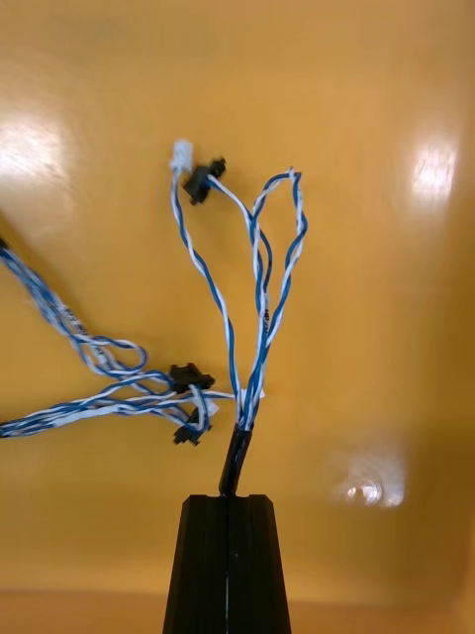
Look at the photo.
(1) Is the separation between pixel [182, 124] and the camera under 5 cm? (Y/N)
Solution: N
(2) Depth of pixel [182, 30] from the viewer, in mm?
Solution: around 109 mm
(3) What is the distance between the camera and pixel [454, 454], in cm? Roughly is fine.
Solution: around 14 cm
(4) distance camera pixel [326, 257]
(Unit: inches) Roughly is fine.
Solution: around 5 in
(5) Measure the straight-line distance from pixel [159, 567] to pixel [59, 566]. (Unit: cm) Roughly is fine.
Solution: around 4 cm
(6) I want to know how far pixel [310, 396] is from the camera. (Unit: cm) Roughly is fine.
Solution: around 14 cm
